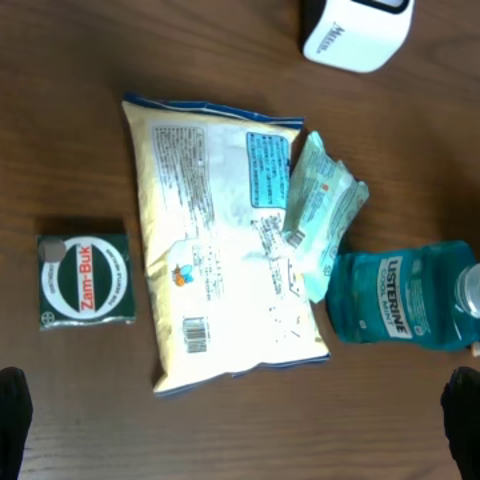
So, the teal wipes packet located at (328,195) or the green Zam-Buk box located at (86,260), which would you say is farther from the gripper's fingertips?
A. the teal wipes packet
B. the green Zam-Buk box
A

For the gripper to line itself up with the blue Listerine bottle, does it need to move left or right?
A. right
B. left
A

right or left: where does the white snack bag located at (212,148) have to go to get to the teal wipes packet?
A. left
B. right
B

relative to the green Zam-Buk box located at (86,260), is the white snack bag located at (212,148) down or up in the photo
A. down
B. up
B

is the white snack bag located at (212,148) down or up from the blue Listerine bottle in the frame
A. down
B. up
B

